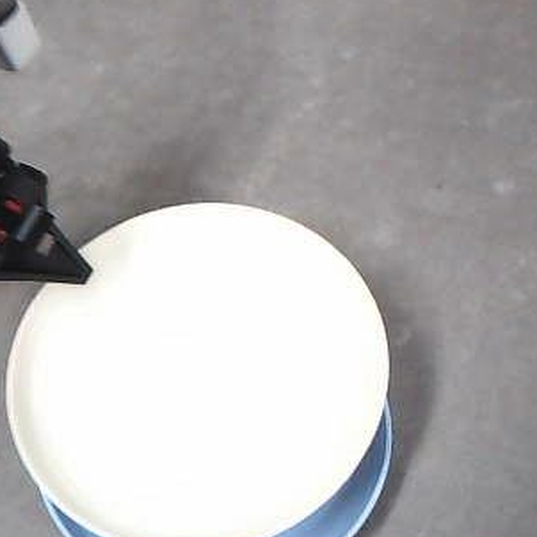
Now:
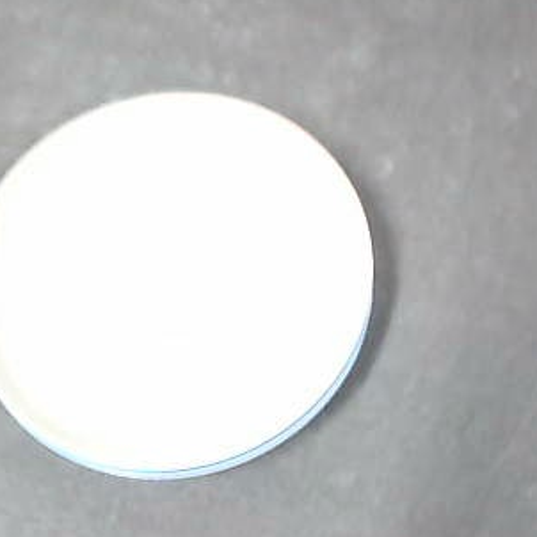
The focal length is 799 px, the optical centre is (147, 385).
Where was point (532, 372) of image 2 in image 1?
[533, 530]
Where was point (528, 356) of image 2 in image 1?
[530, 515]
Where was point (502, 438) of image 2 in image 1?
out of view
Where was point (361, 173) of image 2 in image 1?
hidden
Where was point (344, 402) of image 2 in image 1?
out of view
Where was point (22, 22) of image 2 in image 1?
[90, 187]
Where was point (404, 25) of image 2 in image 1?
[423, 214]
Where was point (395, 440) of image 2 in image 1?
out of view
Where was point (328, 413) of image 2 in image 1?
out of view
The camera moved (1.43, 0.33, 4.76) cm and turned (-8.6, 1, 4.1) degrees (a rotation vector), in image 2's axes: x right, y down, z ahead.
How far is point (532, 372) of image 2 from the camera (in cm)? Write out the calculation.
Match in image 1: (533, 530)
Lens distortion: small
Without the rotation = (533, 530) rotated by (8.6, -1, -4.1) degrees = (516, 381)
Shift in x = 516 - 532 = -16 px
Pixels from centre = 516 - 147 = 369 px
Depth = (focal length * move right - pixels from centre * move ahead) / shift = (799 * 1.43 - 369 * 4.76) / (-16) = (1142.57 - 1756.44) / (-16) = -613.87 / (-16) = 38.4 cm
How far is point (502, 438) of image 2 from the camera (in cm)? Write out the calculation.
Match in image 1: out of view, so can't triangulate
Depth by eye ~ 37.0 cm
